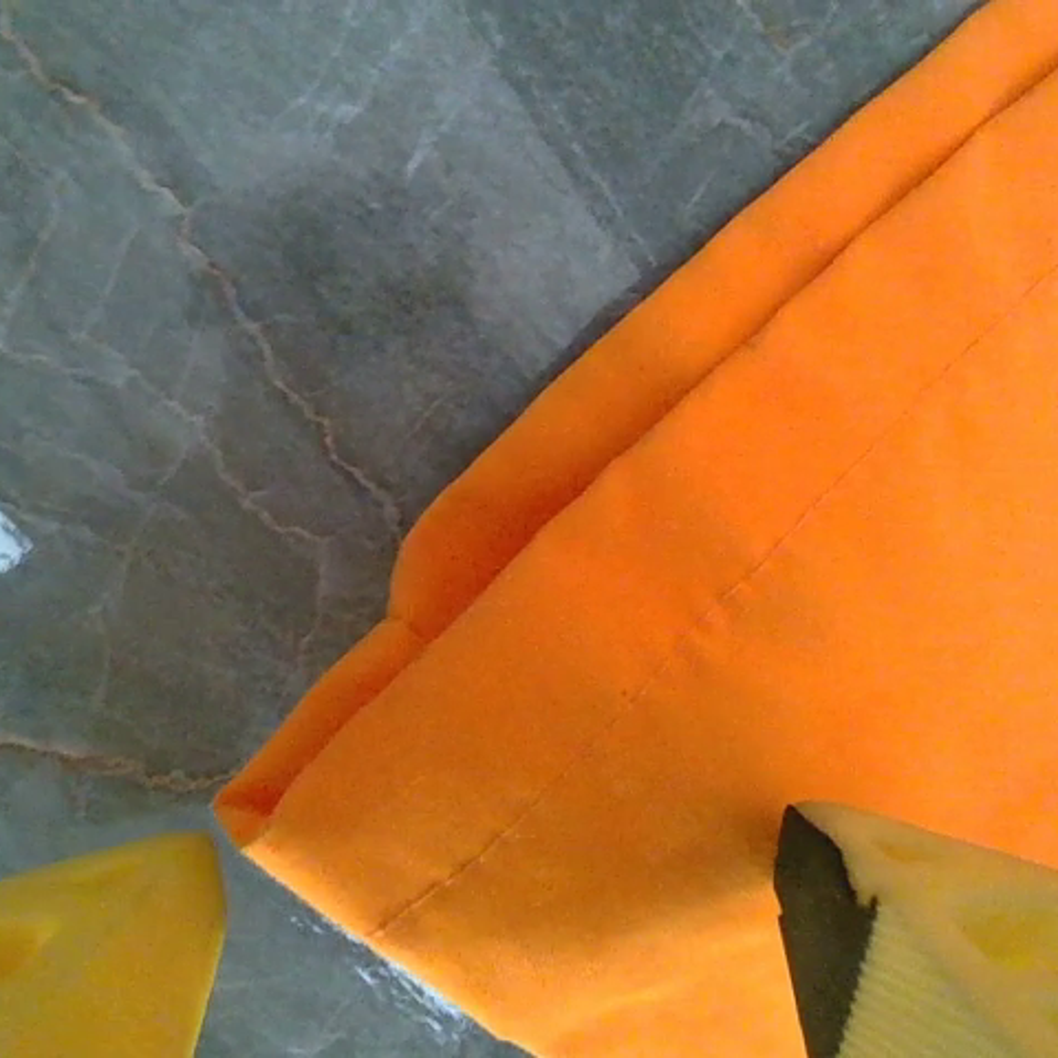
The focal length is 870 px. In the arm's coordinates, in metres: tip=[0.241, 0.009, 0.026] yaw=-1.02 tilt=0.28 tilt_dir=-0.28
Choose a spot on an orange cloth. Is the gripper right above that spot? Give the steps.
Orange cloth: pixel (871, 560)
Spot straight below the gripper: (496, 852)
Gap right in the picture ≈ 0.046 m
Gap up in the picture ≈ 0.028 m
Picture right, in the arm's axes = (cos(yaw), sin(yaw)) = (cos(-1.02), sin(-1.02)) = (0.523, -0.852)
Picture up, in the arm's axes = (-sin(yaw), cos(yaw)) = (0.852, 0.523)
Move = gap right × picture right + gap up × picture up = 0.046 × (0.523, -0.852) + 0.028 × (0.852, 0.523) = (0.048, -0.025) m
Goal = tip + move = (0.241, 0.009) + (0.048, -0.025) = (0.289, -0.016) m
Length of the move = √(0.048² + (-0.025)²) = 0.054 m
Lined up (within 0.02 m)? 0.054 ≥ 0.02, so no
